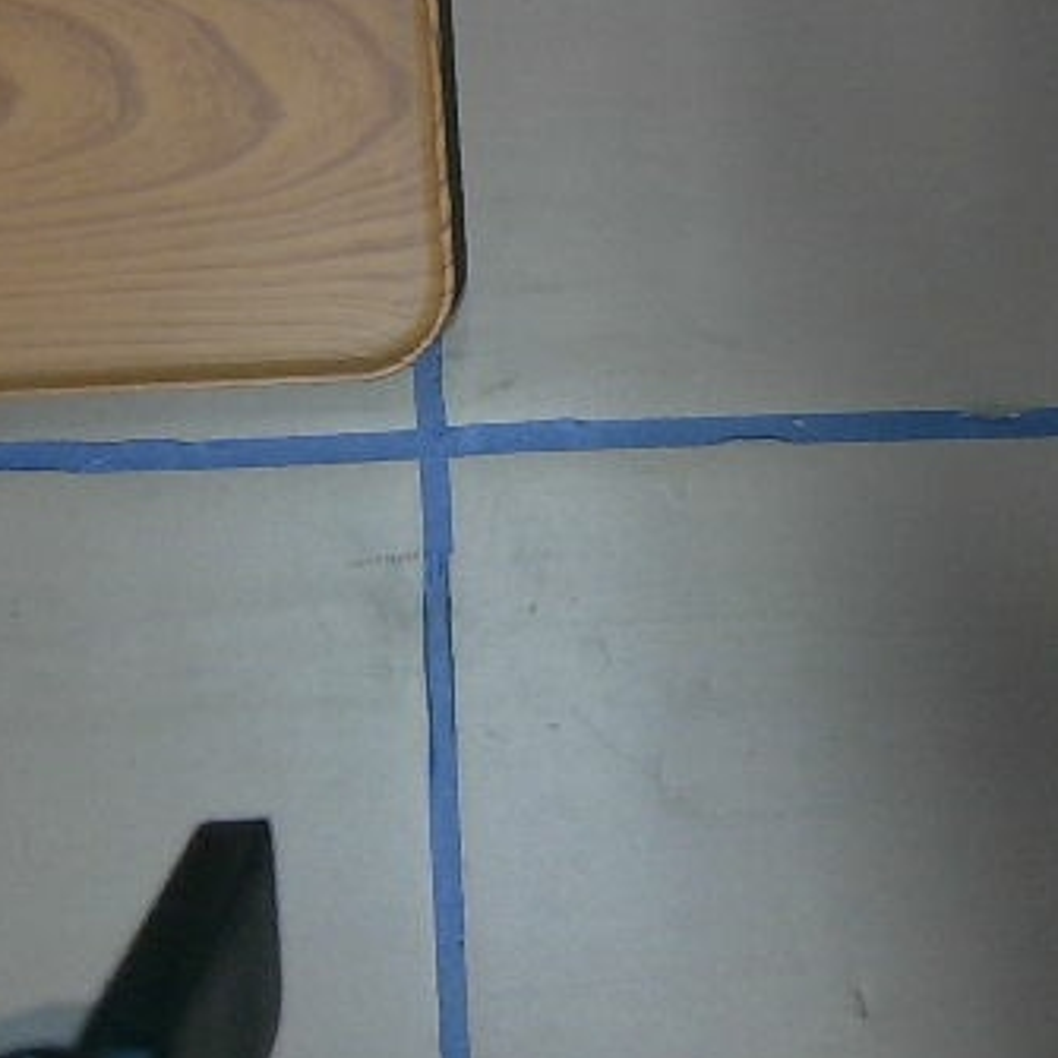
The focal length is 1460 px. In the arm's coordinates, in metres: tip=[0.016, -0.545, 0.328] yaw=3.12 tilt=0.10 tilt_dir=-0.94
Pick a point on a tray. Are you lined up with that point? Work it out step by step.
Tray: pixel (11, 58)
Spot straight below the gripper: (699, 472)
Gap right in the picture ≈ -0.231 m
Gap up in the picture ≈ 0.141 m
Picture right, in the arm's axes = (cos(yaw), sin(yaw)) = (cos(3.12), sin(3.12)) = (-1.000, 0.022)
Picture up, in the arm's axes = (-sin(yaw), cos(yaw)) = (-0.022, -1.000)
Move = gap right · picture right + gap up · picture up = -0.231 · (-1.000, 0.022) + 0.141 · (-0.022, -1.000) = (0.228, -0.146) m
Goal = tip + move = (0.016, -0.545) + (0.228, -0.146) = (0.244, -0.691) m
Length of the move = √(0.228² + (-0.146)²) = 0.271 m
Lined up (within 0.02 m)? 0.271 ≥ 0.02, so no
